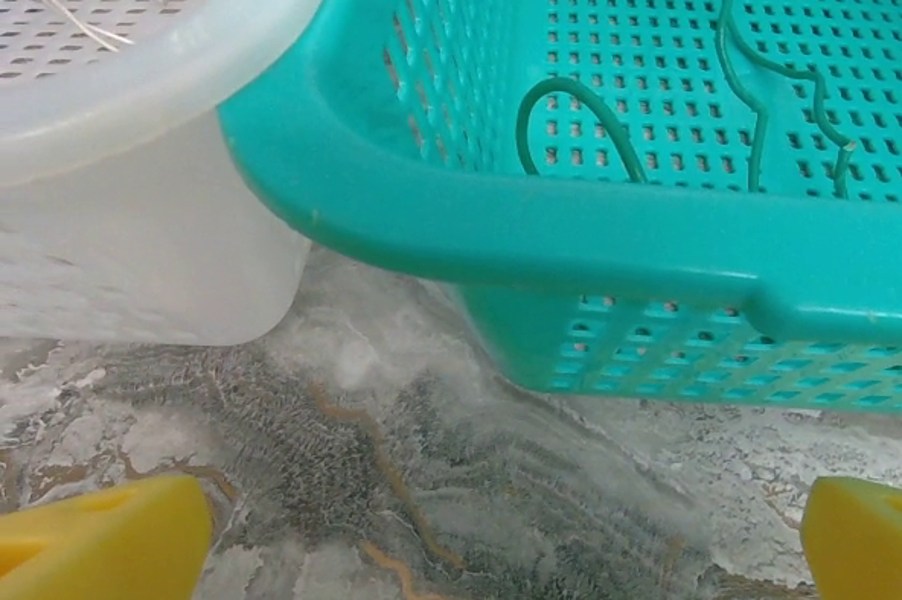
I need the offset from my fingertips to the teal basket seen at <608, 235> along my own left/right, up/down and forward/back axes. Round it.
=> Right: 0.01 m / up: 0.05 m / back: 0.01 m
